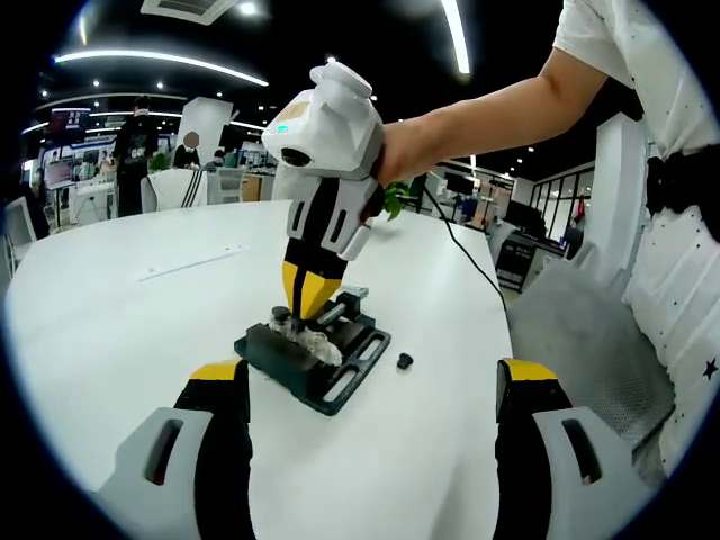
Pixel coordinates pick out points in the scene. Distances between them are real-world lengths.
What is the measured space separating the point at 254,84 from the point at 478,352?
5205 mm

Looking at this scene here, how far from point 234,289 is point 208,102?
5.598 metres

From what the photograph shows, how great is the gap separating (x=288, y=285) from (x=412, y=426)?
183 mm

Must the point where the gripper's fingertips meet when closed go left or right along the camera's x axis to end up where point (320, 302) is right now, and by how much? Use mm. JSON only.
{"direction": "left", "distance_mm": 45}

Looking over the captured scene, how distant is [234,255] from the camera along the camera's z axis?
47.9 centimetres

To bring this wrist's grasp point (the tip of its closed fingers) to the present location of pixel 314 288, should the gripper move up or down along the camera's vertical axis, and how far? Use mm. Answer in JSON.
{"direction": "up", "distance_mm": 36}

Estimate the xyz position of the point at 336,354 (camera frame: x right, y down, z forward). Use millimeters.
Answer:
(-30, 90, 215)

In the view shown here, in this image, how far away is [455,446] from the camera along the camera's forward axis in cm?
16.4

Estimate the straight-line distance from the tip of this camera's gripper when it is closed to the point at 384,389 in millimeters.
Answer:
140

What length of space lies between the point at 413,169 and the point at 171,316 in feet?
1.155

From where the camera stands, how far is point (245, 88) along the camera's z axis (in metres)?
3.374

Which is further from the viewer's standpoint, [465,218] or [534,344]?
[465,218]

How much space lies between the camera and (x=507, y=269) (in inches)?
104.95

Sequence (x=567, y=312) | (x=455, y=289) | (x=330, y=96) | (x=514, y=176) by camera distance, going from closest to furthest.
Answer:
(x=330, y=96) < (x=567, y=312) < (x=455, y=289) < (x=514, y=176)

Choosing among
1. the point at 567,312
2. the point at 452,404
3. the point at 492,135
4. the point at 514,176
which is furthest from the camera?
the point at 514,176

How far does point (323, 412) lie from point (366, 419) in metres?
0.041

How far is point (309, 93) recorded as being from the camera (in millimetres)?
129

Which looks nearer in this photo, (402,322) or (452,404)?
(452,404)

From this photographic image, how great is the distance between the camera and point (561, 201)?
3.834 m

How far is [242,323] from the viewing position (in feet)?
0.922

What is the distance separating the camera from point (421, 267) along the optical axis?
655mm

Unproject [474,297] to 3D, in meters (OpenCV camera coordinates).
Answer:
(0.252, 0.085, 0.520)

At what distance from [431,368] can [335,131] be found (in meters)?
0.279

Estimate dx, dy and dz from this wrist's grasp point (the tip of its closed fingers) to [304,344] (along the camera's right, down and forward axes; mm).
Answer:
(-63, 20, 94)

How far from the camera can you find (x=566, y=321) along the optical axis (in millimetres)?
266

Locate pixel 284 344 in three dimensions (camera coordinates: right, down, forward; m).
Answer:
(-0.079, 0.078, 0.205)

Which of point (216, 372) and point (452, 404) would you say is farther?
point (452, 404)
